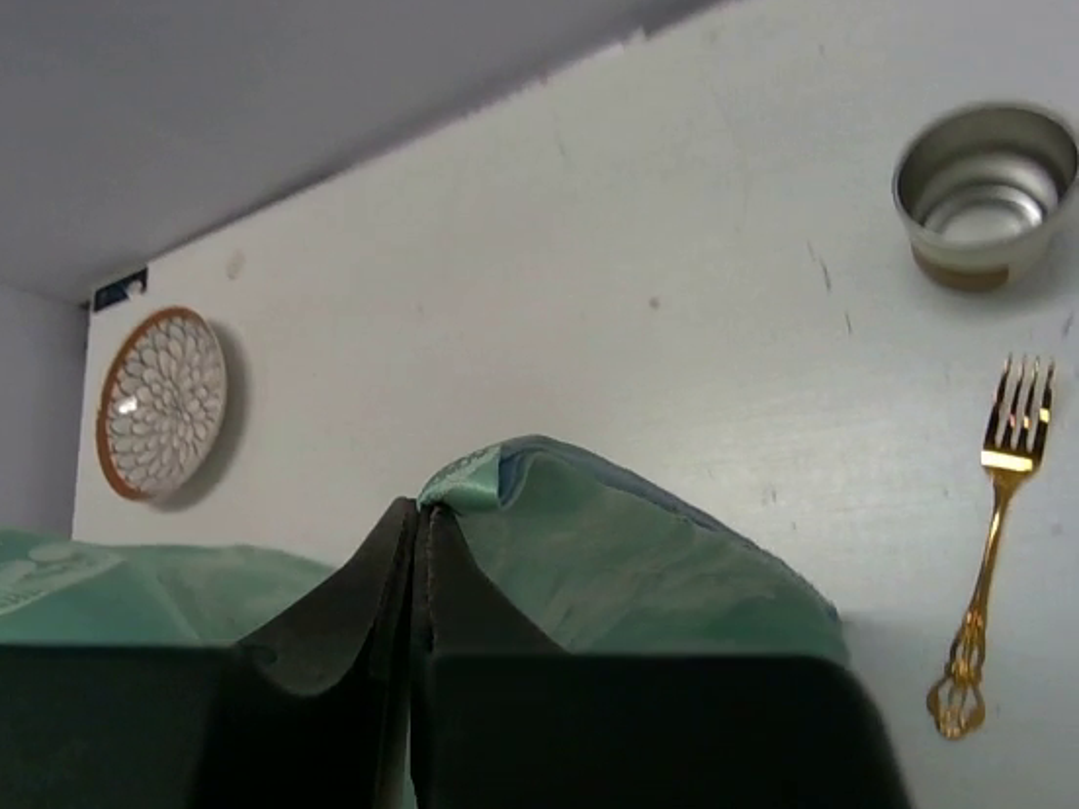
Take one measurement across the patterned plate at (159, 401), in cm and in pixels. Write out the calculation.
True span: about 20.4 cm
Edges: (117, 493), (204, 319)
Span in the image = sqrt((204 - 117)^2 + (493 - 319)^2) = 195 px
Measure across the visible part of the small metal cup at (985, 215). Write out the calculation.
True span: about 9.8 cm
Edges: (985, 104), (985, 290)
Span in the image = 290 - 104 = 186 px
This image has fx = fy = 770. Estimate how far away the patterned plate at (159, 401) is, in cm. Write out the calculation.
Distance from the camera = focal length * true span / span in the image = 770 * 20.4 / 195 = 80.6 cm
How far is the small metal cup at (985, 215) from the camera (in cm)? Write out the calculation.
Distance from the camera = focal length * true span / span in the image = 770 * 9.8 / 186 = 40.6 cm
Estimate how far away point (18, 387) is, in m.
0.93
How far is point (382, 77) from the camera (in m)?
0.64
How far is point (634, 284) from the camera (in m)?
0.55
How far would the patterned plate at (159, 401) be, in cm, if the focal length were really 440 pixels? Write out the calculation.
Distance from the camera = focal length * true span / span in the image = 440 * 20.4 / 195 = 46.0 cm
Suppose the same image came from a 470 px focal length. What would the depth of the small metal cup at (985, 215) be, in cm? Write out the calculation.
Distance from the camera = focal length * true span / span in the image = 470 * 9.8 / 186 = 24.8 cm
